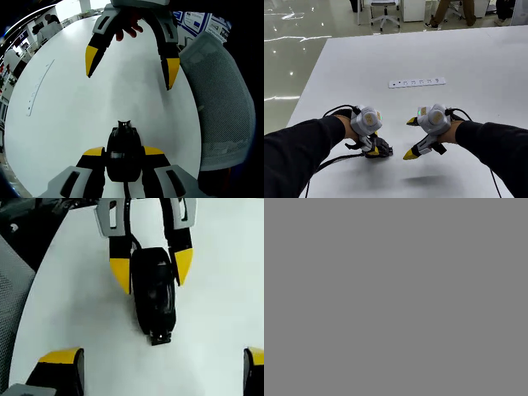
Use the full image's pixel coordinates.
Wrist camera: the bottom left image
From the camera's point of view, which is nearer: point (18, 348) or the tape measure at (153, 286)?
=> The tape measure at (153, 286)
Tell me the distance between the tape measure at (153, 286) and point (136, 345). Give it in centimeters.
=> ~8.1cm
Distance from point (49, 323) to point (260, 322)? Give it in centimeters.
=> ~30.5cm
